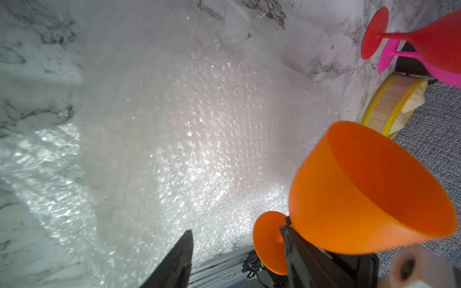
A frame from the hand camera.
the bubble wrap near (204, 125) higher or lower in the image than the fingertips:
Higher
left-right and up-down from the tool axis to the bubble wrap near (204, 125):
1.4 inches left, 1.0 inches up
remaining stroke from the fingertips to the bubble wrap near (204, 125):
4.3 inches
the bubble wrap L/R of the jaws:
Left
